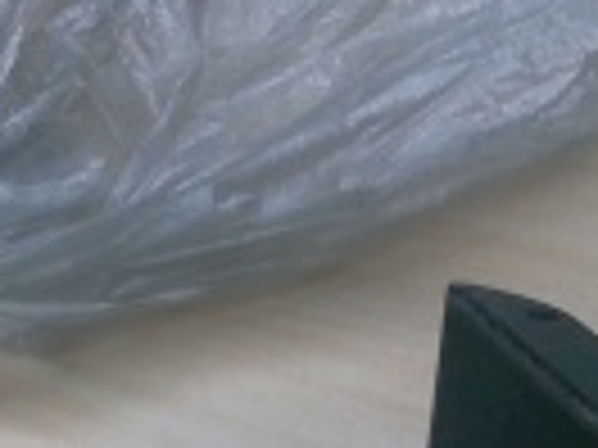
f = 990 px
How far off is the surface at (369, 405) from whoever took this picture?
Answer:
0.17 metres.
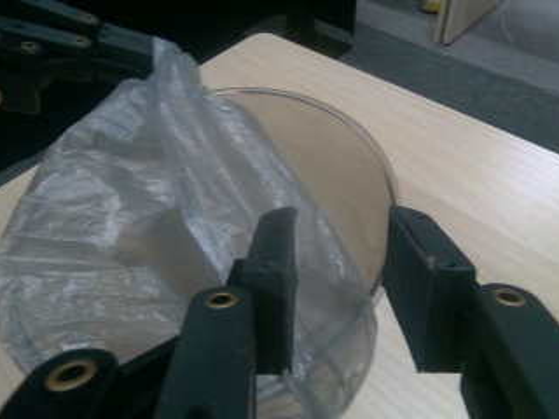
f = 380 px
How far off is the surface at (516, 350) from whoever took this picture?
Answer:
0.05 metres.
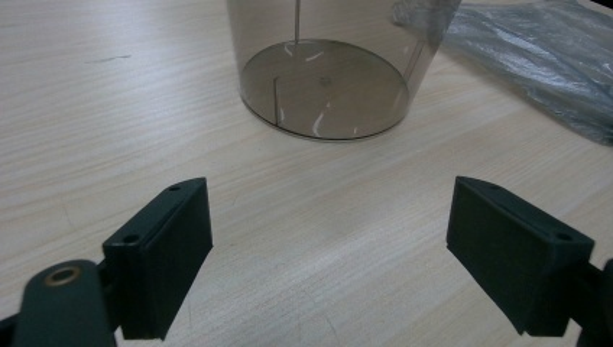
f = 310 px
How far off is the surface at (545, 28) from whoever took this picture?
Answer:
0.37 metres.
